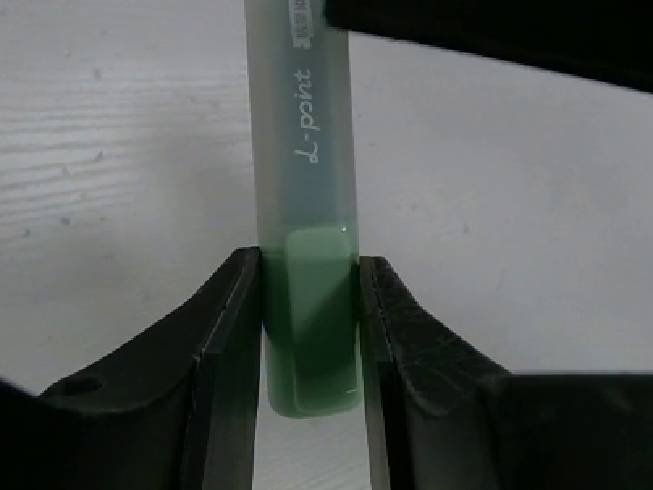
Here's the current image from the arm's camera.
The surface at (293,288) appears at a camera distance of 13.9 cm.
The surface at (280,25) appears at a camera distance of 13.8 cm.
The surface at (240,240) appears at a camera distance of 26.6 cm.
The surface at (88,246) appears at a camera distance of 23.5 cm.
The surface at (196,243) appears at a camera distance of 25.6 cm.
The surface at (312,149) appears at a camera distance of 13.9 cm.
